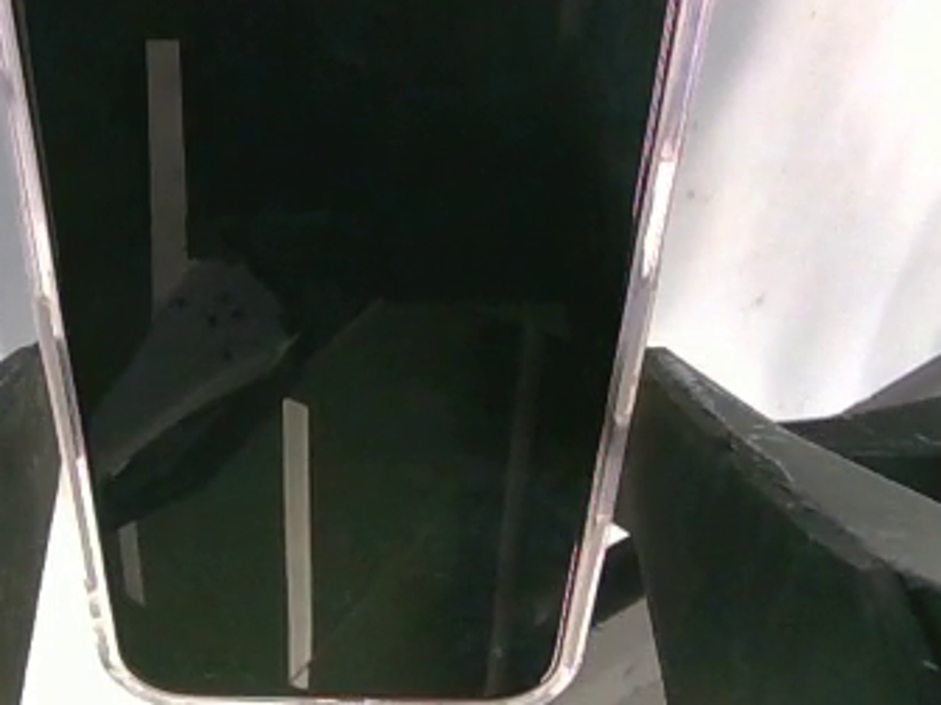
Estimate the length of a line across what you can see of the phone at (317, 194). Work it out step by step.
True size ≈ 7.4 cm
Edges: (23, 194), (667, 194)
Apparent size = 667 - 23 = 644 px
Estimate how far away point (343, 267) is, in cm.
13.2
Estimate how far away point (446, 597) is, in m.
0.161
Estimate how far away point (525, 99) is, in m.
0.118
